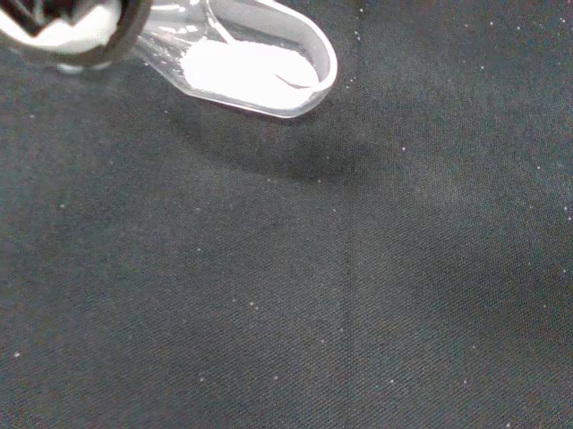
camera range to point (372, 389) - 0.142 meters.
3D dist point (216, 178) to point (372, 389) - 0.076 meters.
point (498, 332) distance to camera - 0.158 meters.
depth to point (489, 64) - 0.219 meters.
